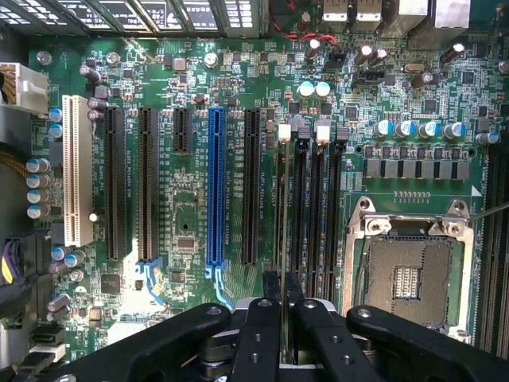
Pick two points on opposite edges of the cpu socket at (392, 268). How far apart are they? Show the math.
Actual size ≈ 7.7 cm
Endpoints: (343, 267), (470, 271)
Apparent size = √((470 − 343)² + (271 − 267)²) = 127 px
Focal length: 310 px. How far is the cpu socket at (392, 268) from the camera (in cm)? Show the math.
Distance = focal length × actual size ÷ apparent size = 310 × 7.7 ÷ 127 = 18.8 cm
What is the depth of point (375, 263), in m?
0.186
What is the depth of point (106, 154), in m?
0.178
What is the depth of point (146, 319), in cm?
19.3
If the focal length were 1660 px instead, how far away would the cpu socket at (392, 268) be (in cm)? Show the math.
Distance = focal length × actual size ÷ apparent size = 1660 × 7.7 ÷ 127 = 100.6 cm
